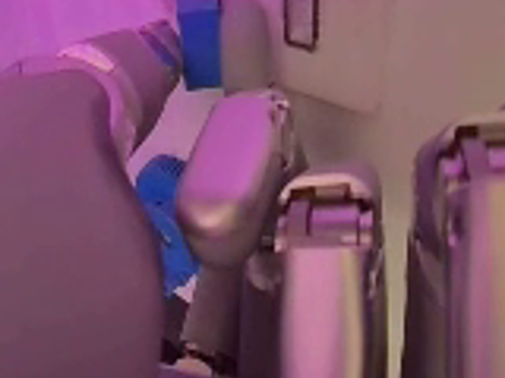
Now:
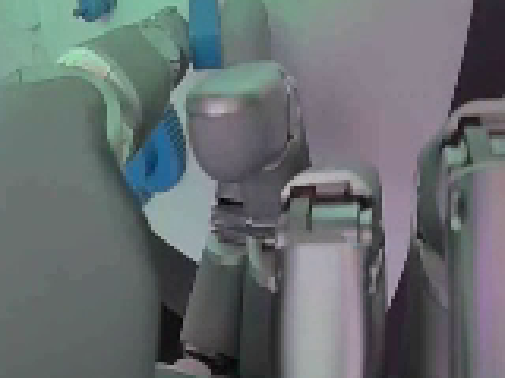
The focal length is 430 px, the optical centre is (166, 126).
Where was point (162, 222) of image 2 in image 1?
hidden
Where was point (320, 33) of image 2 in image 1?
[386, 151]
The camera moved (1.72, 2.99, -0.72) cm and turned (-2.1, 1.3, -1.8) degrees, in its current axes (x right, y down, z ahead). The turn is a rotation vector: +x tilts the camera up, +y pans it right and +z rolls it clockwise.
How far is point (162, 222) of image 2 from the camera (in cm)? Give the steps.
In image 1: hidden, so can't triangulate
Estimated depth ≈ 26.3 cm
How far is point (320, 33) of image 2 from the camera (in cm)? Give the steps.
In image 1: (386, 151)
Lens distortion: too large to triangulate
Estimated depth ≈ 14.2 cm
